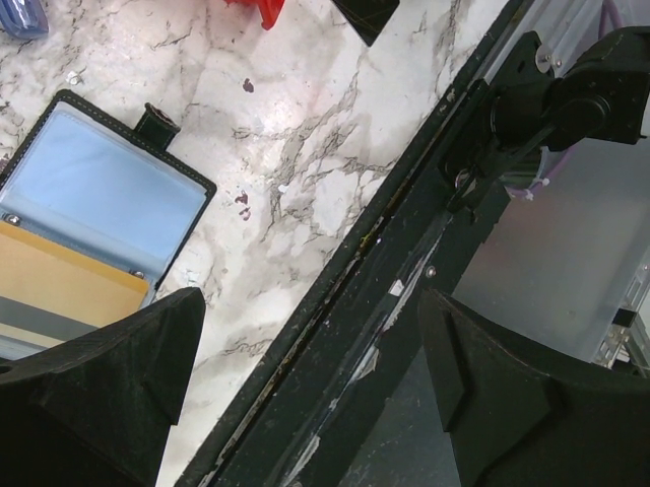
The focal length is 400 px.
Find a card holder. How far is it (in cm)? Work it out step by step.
Location: (95, 188)
Endpoints: (7, 354), (152, 107)
Apparent size = sqrt((152 - 7)^2 + (354 - 107)^2) = 286 px
True size ≈ 15.5 cm
Depth = focal length * true size / apparent size = 400 * 15.5 / 286 = 21.7 cm
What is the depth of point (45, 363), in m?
0.078
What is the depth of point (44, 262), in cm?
21.8
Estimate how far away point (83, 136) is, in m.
0.225
